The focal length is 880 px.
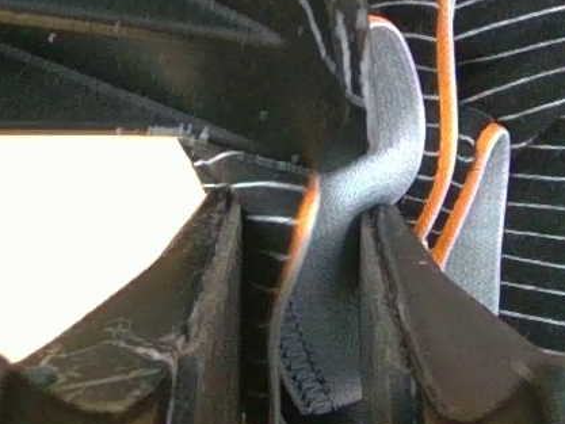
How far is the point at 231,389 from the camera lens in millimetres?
129

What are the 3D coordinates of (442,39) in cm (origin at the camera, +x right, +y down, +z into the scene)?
(2.8, -3.0, 15.0)

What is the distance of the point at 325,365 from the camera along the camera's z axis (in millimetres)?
136

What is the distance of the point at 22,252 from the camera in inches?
6.84

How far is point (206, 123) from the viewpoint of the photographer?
0.11m

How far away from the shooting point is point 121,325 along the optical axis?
0.305 feet

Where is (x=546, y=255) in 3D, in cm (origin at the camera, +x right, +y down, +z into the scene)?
(4.9, 0.8, 16.2)

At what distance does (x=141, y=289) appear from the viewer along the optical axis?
105mm

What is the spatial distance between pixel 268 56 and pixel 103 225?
0.260 feet

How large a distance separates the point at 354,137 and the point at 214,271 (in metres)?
0.03

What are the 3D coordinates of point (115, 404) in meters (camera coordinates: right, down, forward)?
(-0.012, 0.014, 0.066)

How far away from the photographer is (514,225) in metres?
0.16

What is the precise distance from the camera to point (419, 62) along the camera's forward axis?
0.15m

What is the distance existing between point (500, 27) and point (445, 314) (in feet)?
0.25

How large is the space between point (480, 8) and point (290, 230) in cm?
5.7

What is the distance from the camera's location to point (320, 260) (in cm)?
13.1

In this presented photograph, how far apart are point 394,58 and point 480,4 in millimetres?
30
